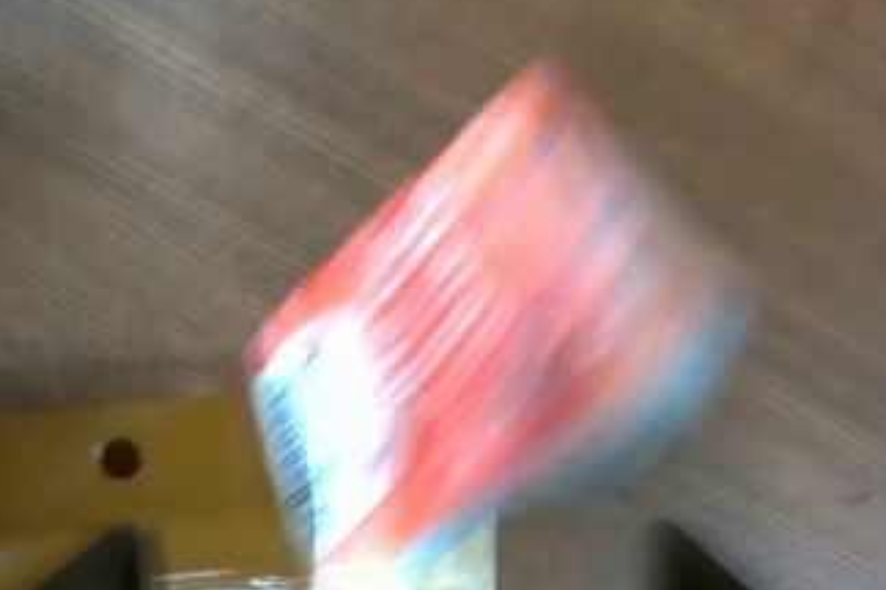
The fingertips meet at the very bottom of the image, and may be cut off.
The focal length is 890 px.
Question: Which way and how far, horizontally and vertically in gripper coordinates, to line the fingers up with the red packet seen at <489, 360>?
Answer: 2 centimetres right, then 4 centimetres down

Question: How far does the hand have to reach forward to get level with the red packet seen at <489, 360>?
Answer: 10 centimetres

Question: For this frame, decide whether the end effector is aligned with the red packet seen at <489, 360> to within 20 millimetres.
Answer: no

